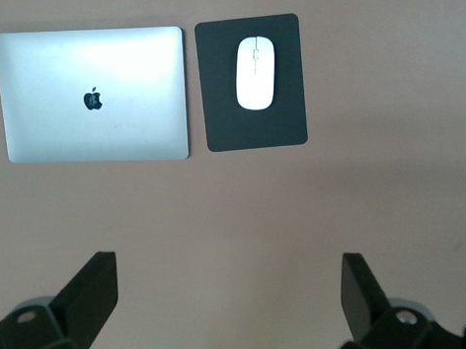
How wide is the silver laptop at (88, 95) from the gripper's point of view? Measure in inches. 8.2in
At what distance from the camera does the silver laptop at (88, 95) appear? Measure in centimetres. 61.3cm
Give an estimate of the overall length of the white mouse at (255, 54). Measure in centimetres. 11.3cm
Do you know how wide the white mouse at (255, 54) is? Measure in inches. 2.2in
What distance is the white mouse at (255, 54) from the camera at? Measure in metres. 0.589m
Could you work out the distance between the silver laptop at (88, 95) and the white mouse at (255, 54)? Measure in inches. 10.9in
